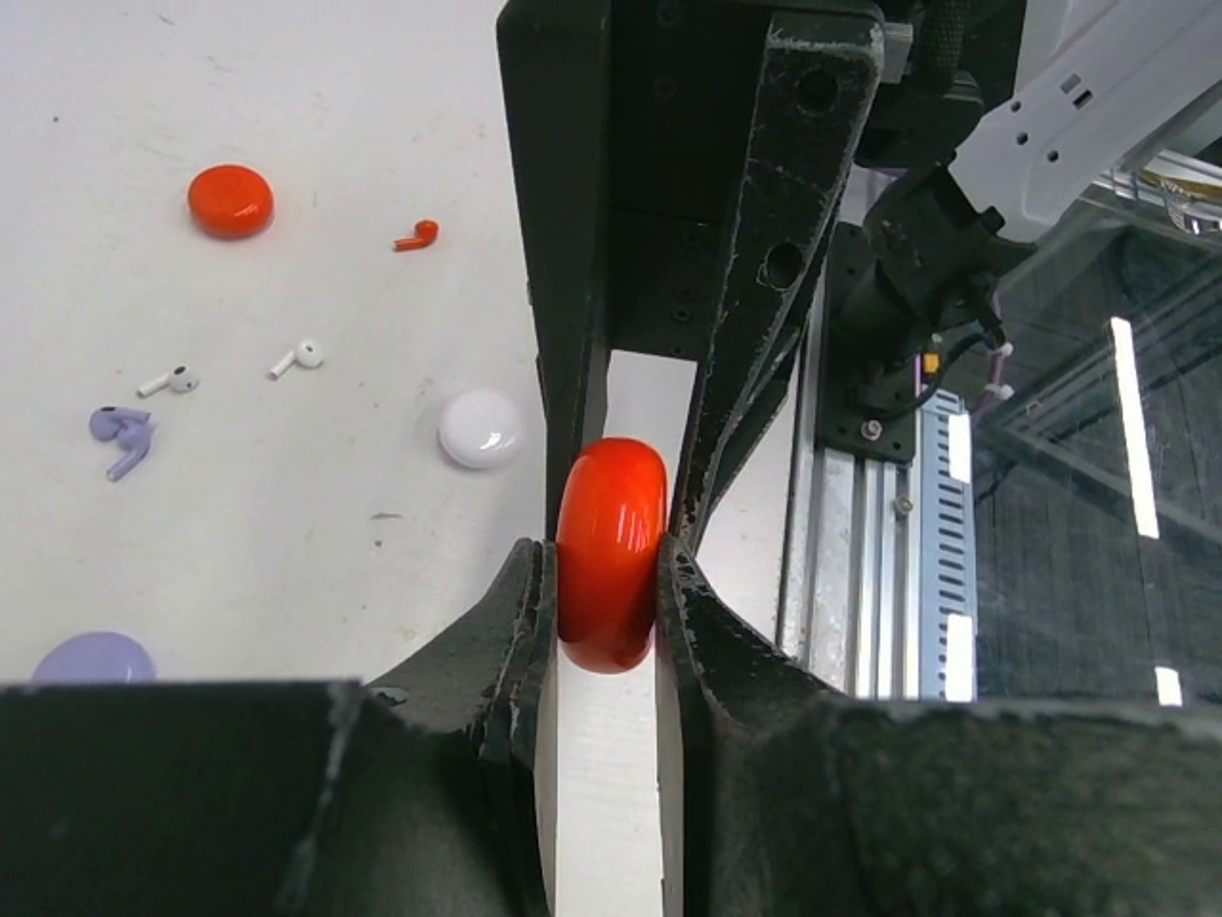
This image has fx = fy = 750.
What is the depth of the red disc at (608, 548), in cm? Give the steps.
Actual size: about 4.6 cm
Opposite edges: (594, 671), (621, 439)
Apparent size = sqrt((621 - 594)^2 + (671 - 439)^2) = 234 px
Distance = focal length * actual size / apparent size = 750 * 4.6 / 234 = 14.7 cm
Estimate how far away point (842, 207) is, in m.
0.60
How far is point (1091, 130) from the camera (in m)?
0.36
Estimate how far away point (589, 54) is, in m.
0.14
